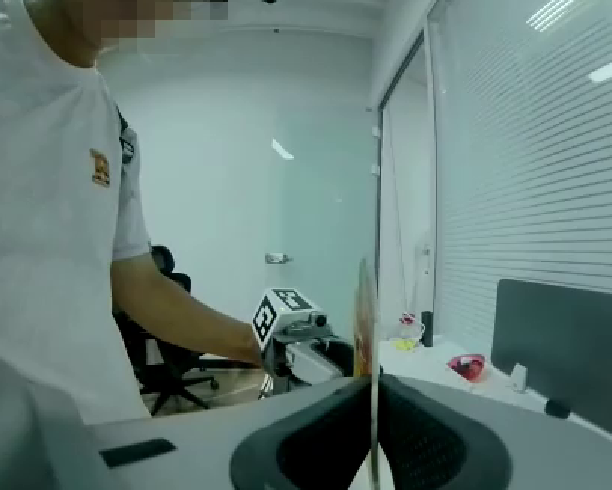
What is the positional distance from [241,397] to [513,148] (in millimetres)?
2116

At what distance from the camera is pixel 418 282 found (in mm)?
1994

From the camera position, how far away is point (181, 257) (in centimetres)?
201.2

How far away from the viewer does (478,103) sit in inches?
21.49

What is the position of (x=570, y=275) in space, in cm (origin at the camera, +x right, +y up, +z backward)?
(50.2, -5.0, -24.8)

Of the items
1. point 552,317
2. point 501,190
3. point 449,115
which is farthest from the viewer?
point 449,115

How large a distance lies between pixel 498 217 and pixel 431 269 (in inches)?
15.30

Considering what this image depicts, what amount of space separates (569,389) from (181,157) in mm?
2662

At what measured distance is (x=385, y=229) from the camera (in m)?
1.844

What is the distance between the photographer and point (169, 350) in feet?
4.185

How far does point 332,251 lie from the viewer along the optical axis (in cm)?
185.0

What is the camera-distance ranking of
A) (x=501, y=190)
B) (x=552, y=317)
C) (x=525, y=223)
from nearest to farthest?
(x=552, y=317) < (x=525, y=223) < (x=501, y=190)

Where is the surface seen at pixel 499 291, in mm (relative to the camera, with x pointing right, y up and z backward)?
(463, -112, -415)

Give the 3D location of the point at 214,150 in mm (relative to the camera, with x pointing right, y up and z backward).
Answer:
(-823, 821, -1995)

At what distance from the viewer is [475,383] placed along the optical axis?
1.240 ft

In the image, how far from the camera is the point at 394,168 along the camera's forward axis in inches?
71.05

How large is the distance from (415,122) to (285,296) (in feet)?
5.715

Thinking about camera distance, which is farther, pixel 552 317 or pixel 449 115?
pixel 449 115

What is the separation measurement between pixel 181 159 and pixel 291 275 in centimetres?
144.4

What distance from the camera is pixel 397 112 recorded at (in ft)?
5.342

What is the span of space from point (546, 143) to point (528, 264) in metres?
0.294

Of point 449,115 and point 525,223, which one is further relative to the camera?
point 449,115

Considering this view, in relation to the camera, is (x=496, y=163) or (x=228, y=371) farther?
(x=228, y=371)
